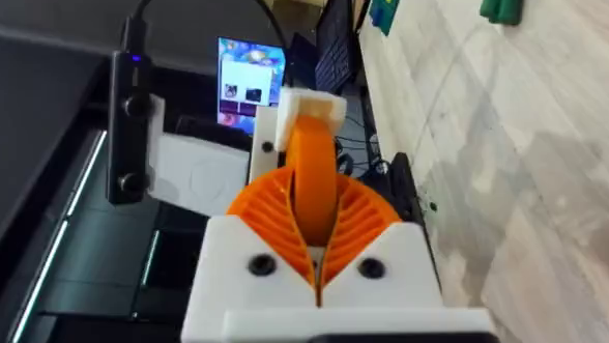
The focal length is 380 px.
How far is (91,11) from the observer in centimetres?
292.1

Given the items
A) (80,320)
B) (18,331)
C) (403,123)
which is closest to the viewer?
(403,123)

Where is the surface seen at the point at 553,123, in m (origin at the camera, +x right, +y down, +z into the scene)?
(0.172, -0.033, 0.259)

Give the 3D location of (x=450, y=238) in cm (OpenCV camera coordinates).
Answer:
(14.2, 6.6, 36.8)

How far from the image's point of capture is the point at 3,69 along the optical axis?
281.7 cm

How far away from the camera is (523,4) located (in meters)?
0.308

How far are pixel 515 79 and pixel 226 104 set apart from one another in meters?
2.320

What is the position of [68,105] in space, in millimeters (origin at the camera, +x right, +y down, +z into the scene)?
(-1764, -498, 2861)

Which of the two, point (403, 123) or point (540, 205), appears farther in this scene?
point (403, 123)

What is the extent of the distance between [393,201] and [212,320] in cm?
37.2

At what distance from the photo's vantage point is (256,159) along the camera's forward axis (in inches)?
10.40

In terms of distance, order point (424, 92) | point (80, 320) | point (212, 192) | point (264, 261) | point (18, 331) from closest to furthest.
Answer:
point (264, 261)
point (212, 192)
point (424, 92)
point (80, 320)
point (18, 331)

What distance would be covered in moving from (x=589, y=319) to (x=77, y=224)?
315.3 centimetres

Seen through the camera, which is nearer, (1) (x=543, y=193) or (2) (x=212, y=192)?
(1) (x=543, y=193)

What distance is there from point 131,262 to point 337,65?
241.1 cm

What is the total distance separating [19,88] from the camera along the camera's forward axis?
2.781 metres

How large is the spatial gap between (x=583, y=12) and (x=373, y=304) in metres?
0.248

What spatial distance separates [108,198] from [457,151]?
0.323 m

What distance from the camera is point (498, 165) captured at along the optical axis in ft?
1.018

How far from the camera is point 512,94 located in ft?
1.005

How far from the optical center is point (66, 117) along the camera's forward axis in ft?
9.154

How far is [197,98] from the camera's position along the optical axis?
3196mm

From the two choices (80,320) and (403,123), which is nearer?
(403,123)
